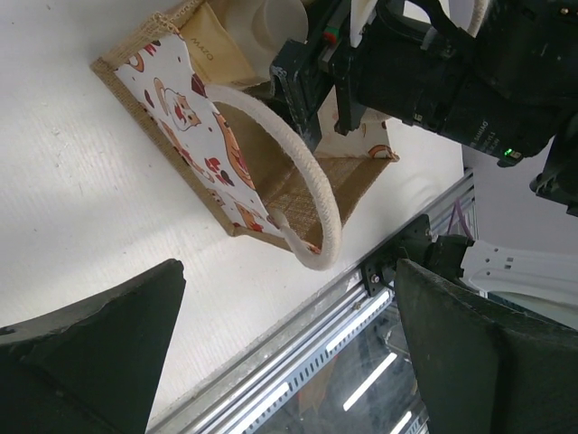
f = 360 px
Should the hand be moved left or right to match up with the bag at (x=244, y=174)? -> Left.
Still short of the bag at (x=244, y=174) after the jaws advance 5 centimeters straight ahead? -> Yes.
